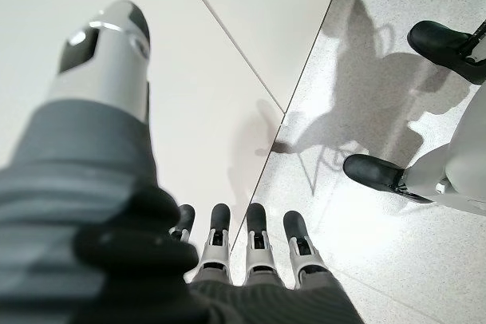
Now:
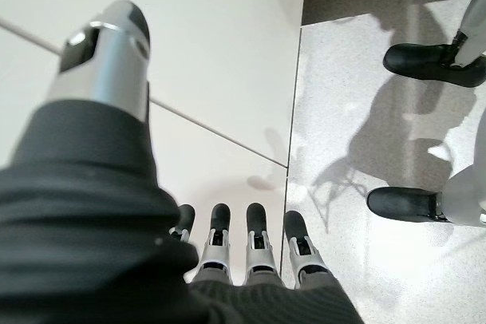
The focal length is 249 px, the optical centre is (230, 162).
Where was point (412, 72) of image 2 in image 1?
[430, 53]
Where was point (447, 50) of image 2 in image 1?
[468, 40]
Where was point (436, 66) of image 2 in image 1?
[453, 53]
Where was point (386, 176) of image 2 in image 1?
[368, 145]
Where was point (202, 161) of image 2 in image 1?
[219, 72]
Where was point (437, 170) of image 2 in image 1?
[414, 151]
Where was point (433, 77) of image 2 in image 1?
[446, 64]
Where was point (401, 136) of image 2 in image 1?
[395, 113]
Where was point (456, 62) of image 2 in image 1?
[472, 55]
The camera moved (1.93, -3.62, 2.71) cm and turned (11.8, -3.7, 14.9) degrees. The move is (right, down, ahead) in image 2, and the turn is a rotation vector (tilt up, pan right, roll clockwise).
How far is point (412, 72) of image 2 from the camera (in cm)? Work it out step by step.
In image 1: (430, 53)
Lens distortion: too large to triangulate
Depth by eye: about 54.1 cm
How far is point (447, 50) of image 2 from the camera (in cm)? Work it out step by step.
In image 1: (468, 40)
Lens distortion: too large to triangulate
Depth by eye: about 48.8 cm
